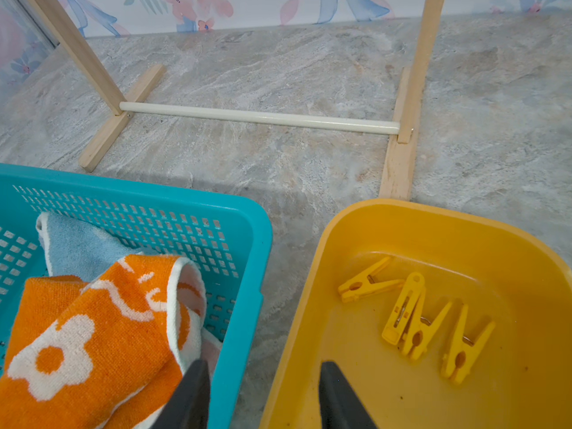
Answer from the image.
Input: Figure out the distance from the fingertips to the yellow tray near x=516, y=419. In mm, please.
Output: 218
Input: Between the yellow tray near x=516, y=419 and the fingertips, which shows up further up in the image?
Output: the fingertips
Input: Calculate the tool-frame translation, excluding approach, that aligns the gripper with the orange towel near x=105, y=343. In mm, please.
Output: left by 115 / down by 83
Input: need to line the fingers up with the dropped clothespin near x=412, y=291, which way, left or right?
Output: right
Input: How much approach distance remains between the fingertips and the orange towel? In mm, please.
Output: 80
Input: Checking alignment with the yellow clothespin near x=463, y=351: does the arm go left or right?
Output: right
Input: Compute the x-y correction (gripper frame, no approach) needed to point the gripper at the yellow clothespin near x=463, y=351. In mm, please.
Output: right by 144 / down by 104
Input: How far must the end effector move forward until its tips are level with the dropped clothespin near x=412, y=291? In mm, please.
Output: 126
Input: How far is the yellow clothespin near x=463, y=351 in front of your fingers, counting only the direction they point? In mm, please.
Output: 94
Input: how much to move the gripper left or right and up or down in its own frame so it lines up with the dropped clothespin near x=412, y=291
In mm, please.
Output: right by 113 / down by 78
